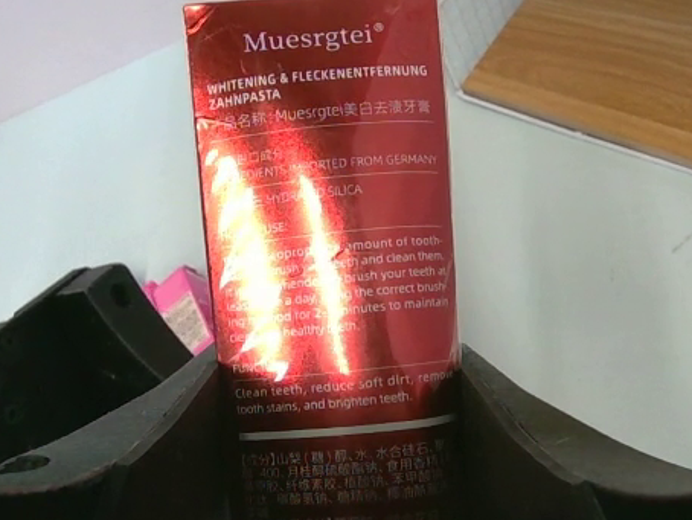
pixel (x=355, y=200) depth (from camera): 121 mm
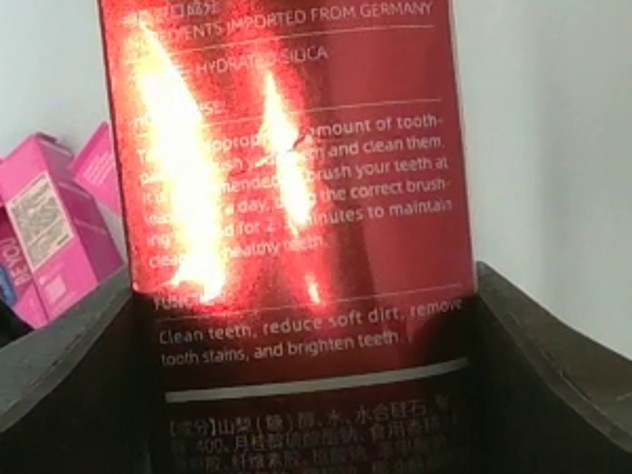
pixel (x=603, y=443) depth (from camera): 75 mm
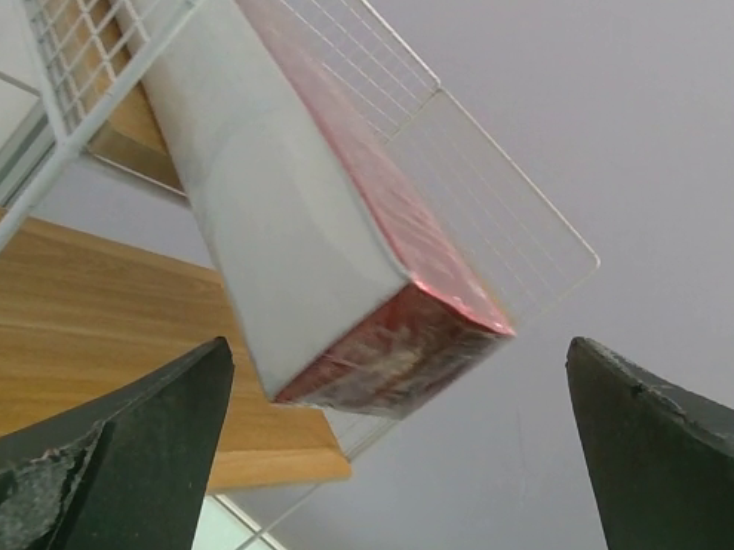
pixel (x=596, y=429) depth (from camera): 125 mm
